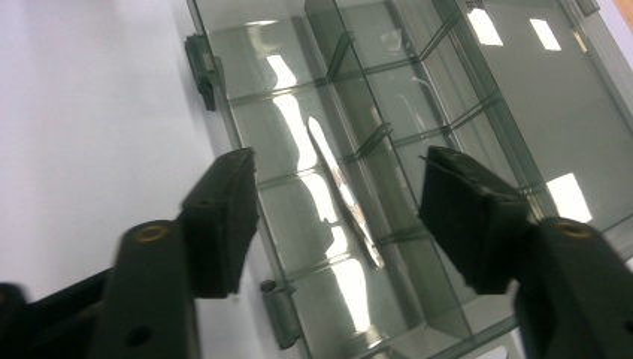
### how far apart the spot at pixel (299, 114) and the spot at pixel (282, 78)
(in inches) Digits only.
0.9

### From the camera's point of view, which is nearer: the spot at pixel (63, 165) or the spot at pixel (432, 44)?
spot at pixel (63, 165)

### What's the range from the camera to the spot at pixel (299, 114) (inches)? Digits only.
7.2

